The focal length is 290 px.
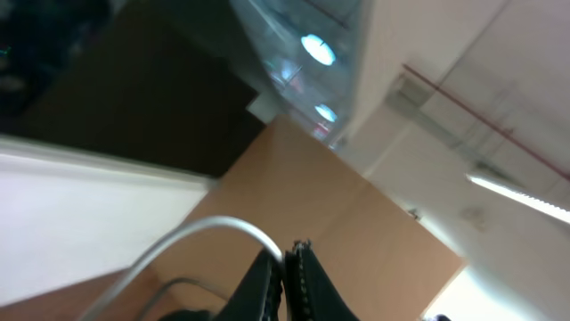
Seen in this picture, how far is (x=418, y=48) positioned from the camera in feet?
8.462

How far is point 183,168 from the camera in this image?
0.943m

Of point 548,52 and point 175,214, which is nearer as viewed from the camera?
point 175,214

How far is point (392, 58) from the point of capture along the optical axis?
2.110 meters

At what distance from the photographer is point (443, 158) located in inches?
130.18

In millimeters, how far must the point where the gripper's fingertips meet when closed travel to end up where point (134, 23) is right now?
555

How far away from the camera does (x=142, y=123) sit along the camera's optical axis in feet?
2.192

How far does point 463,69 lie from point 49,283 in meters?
2.942

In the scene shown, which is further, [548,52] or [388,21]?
[548,52]

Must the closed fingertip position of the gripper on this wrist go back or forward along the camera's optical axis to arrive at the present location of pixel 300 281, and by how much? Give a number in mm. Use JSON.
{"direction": "back", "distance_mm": 21}

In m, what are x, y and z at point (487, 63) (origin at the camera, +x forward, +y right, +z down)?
(2.266, 1.586, -0.767)

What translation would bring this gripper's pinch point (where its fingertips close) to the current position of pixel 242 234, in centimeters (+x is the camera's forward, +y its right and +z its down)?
(93.1, -15.7, 22.6)

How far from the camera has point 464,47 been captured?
224.1cm

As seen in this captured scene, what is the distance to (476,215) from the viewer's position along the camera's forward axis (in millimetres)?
3223

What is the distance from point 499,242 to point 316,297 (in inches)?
156.55

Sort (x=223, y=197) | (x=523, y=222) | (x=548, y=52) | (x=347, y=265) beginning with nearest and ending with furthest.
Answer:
(x=347, y=265) < (x=223, y=197) < (x=548, y=52) < (x=523, y=222)

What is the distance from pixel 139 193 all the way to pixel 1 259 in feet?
0.895

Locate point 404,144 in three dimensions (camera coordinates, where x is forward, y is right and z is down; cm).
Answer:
(338.8, 137.9, -19.6)

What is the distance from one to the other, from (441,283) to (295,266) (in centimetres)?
102.0

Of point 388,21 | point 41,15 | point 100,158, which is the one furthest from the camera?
point 388,21

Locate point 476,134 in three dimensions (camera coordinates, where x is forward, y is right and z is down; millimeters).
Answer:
(2887, 1909, -267)

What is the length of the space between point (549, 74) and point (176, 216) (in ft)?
8.422

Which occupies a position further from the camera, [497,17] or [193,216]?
[497,17]

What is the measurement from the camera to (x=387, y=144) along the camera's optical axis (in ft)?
11.238

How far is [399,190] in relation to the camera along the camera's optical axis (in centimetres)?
337.7

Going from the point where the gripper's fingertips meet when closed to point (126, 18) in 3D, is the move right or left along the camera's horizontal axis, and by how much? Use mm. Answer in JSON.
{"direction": "left", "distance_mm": 270}

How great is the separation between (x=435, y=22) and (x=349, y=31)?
1293mm
